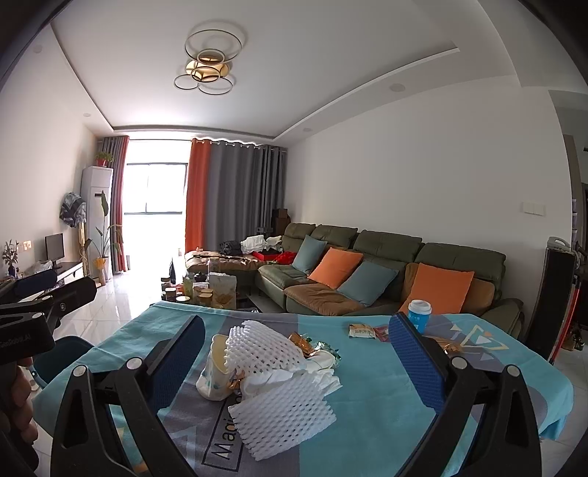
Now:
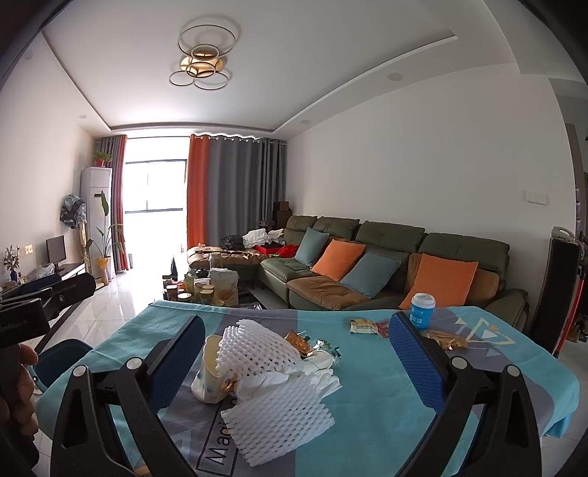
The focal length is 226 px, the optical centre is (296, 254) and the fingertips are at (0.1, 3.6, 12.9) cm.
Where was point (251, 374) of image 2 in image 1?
[258, 371]
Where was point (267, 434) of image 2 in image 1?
[272, 428]
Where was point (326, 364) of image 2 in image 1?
[328, 363]
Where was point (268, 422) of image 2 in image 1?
[274, 417]
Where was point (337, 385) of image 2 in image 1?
[337, 385]
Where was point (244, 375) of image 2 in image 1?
[251, 372]
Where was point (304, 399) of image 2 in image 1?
[307, 395]
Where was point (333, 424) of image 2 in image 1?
[334, 420]
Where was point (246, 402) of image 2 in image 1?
[252, 398]
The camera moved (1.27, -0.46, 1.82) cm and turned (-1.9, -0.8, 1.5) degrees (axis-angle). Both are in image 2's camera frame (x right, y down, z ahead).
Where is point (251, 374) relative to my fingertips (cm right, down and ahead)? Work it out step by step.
In image 1: (258, 371)
Lens distortion: too large to triangulate
Depth ≈ 22.5 cm
Right of the camera ≈ -5.0 cm
Down from the camera ≈ 13.5 cm
From the fingertips = (right, down, depth) - fingertips = (-5.0, 13.5, 22.5) - (0.1, 3.6, 12.9) = (-5.1, 9.9, 9.6) cm
Between the fingers? no
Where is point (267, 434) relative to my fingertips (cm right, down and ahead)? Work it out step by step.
In image 1: (272, 428)
Lens distortion: too large to triangulate
Depth ≈ 18.1 cm
Right of the camera ≈ -3.0 cm
Down from the camera ≈ 19.1 cm
From the fingertips = (right, down, depth) - fingertips = (-3.0, 19.1, 18.1) - (0.1, 3.6, 12.9) = (-3.1, 15.5, 5.2) cm
Between the fingers? no
